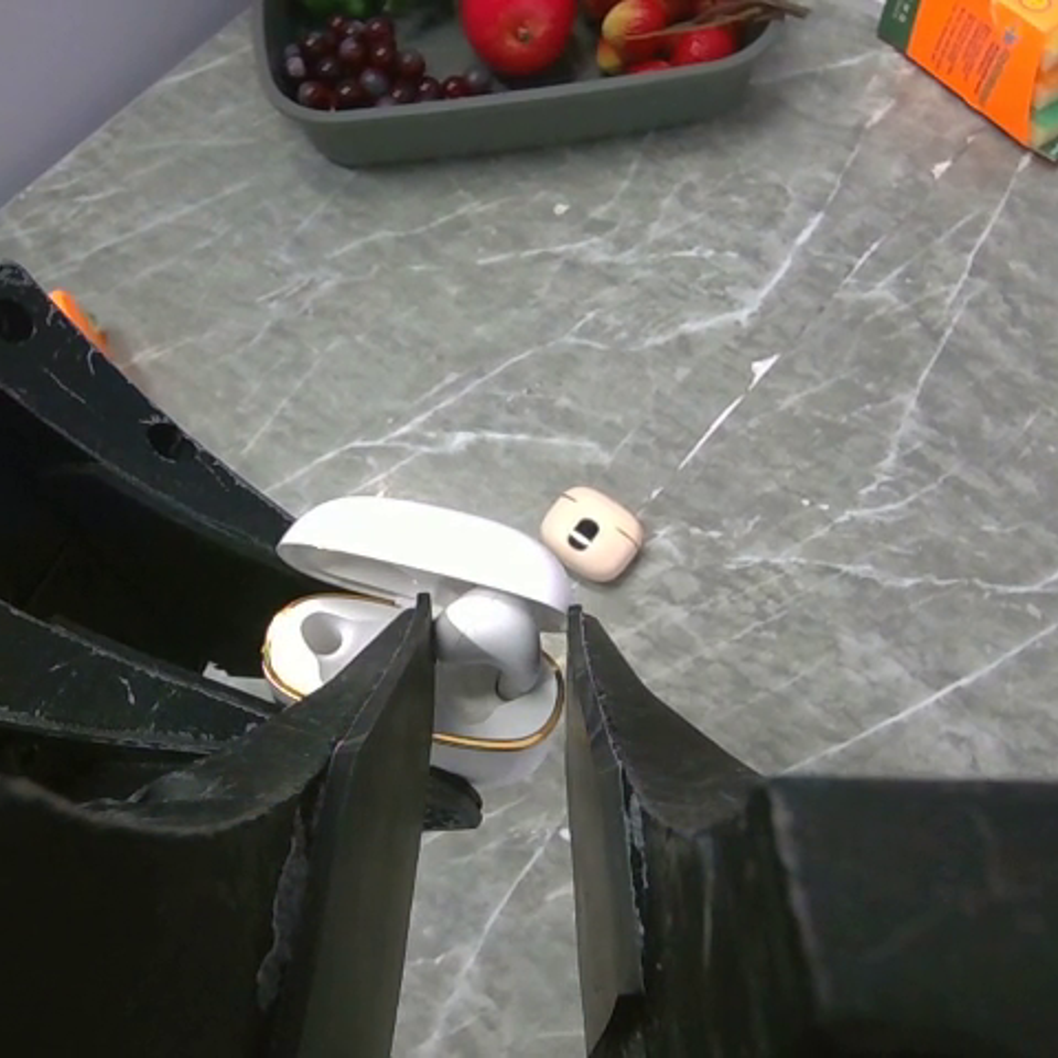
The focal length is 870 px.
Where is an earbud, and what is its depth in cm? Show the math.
Position in the image: (483, 627)
Endpoints: (444, 610), (541, 667)
Size in pixels = √((541 - 444)² + (667 - 610)²) = 113 px
True size ≈ 2.0 cm
Depth = focal length · true size / size in pixels = 870 · 2.0 / 113 = 15.4 cm
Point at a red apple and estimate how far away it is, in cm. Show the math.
Position in the image: (519, 38)
Endpoints: (468, 38), (569, 38)
Size in pixels = 569 - 468 = 101 px
True size ≈ 6.9 cm
Depth = focal length · true size / size in pixels = 870 · 6.9 / 101 = 59.4 cm
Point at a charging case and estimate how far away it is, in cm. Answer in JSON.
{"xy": [391, 552], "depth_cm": 14.5}
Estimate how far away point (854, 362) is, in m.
0.526
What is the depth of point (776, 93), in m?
0.605
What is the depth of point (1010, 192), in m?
0.560
